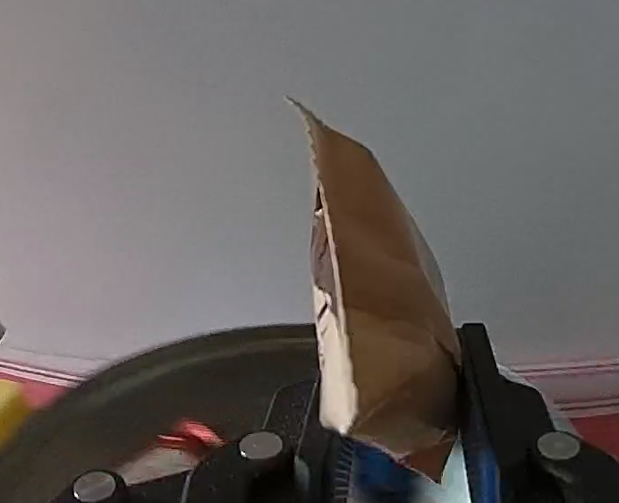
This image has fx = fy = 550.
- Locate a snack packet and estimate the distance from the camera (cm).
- (384, 297), 9cm
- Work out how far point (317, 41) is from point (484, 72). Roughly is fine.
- Just about 10cm.
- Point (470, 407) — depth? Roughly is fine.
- Somewhere near 9cm.
